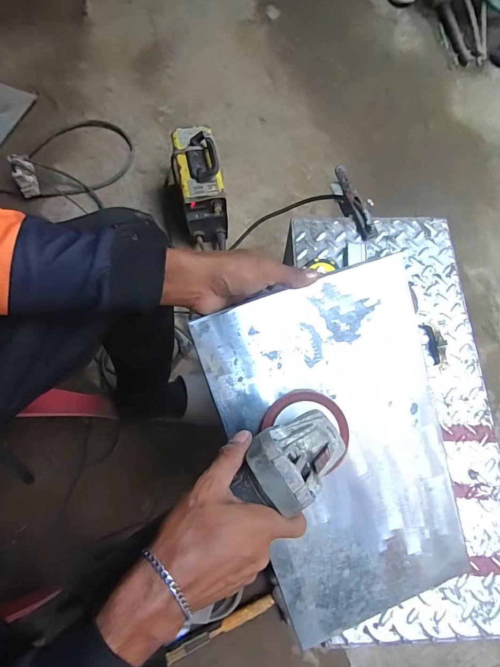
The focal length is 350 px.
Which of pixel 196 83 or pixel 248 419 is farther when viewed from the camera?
pixel 196 83

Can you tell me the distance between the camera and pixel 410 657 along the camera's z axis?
0.647 meters

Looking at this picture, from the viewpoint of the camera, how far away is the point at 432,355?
568mm

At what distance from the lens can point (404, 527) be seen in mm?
428

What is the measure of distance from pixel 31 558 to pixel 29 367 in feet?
1.993

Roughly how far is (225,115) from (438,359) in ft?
3.288

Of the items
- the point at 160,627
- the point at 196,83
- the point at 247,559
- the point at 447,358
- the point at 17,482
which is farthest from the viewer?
the point at 196,83

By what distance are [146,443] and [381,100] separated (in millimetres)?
1309

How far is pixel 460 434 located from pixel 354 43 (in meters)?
1.377

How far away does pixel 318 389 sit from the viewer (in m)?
0.389

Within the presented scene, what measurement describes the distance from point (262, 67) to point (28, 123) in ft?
2.516

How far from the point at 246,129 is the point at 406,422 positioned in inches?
42.11

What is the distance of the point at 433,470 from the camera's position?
425 mm

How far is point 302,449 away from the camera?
0.303 meters

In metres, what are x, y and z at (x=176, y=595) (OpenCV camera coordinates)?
(-0.050, 0.183, 0.227)

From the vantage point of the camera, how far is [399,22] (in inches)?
50.80

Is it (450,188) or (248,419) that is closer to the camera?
(248,419)

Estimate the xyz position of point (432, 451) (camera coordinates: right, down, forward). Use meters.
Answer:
(0.233, 0.153, 0.423)

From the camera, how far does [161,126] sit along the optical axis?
3.688ft

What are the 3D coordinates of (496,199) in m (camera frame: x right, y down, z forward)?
(0.754, -0.399, 1.067)

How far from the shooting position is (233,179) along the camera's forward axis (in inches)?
42.04

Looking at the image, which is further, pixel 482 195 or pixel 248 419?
pixel 482 195

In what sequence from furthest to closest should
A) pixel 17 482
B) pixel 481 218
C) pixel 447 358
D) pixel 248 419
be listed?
pixel 481 218 > pixel 17 482 > pixel 447 358 > pixel 248 419
